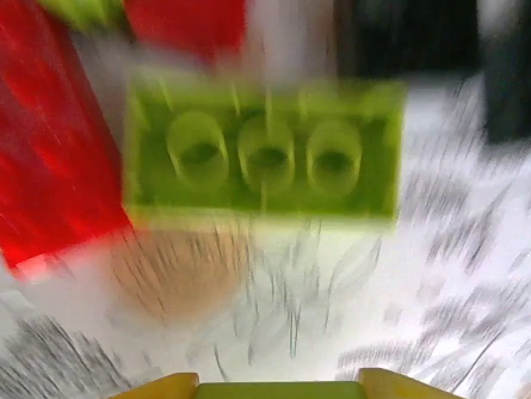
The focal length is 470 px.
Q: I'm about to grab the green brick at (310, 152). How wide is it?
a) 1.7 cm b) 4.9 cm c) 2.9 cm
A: c
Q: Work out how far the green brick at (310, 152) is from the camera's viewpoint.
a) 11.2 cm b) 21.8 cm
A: a
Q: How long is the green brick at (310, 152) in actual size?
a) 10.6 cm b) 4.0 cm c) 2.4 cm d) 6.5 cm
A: d
